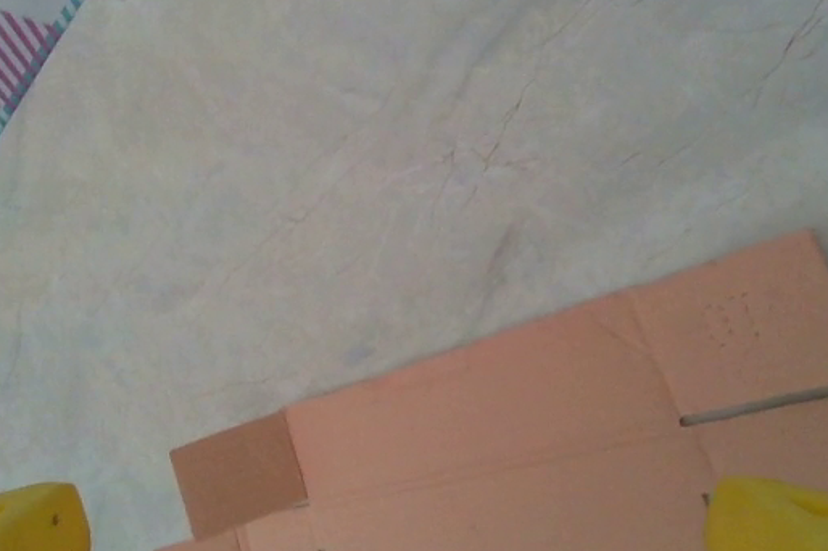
the paper box @ (521, 466) horizontal offset from tool tip: Right 40 mm.
remaining gripper advance to the paper box @ (521, 466): 80 mm.
